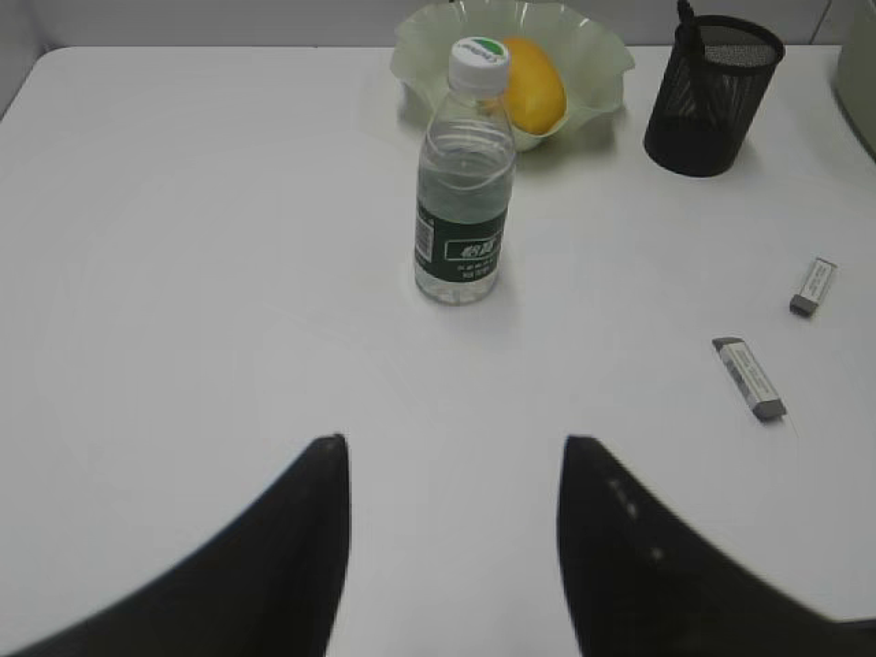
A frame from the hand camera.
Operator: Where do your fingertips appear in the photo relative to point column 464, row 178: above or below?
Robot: below
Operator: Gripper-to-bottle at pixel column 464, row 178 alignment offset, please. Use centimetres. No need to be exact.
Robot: 1 right, 0 up
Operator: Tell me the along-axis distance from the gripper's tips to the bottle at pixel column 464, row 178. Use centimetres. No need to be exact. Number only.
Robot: 28
